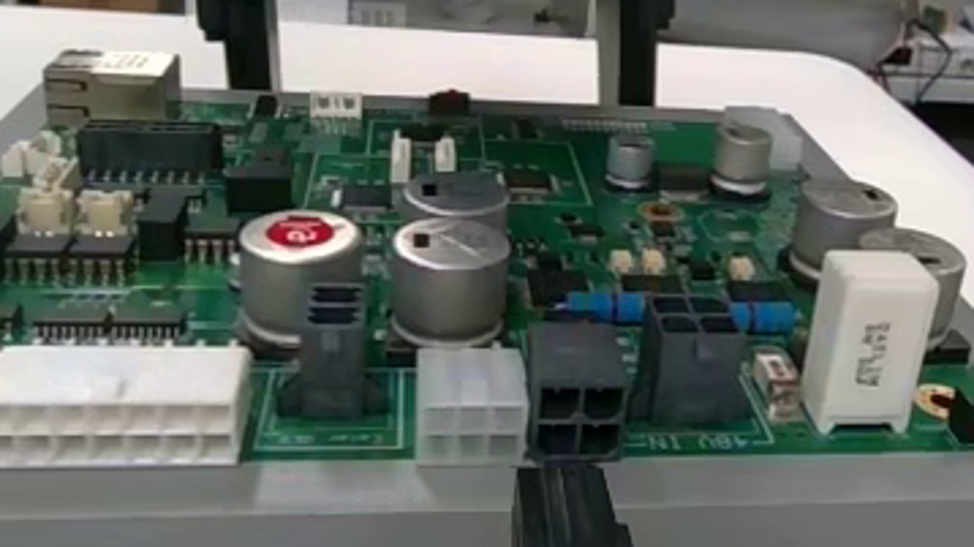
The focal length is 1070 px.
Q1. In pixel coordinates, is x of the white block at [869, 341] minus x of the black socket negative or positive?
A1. positive

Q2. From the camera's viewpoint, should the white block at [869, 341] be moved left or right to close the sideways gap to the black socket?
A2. left

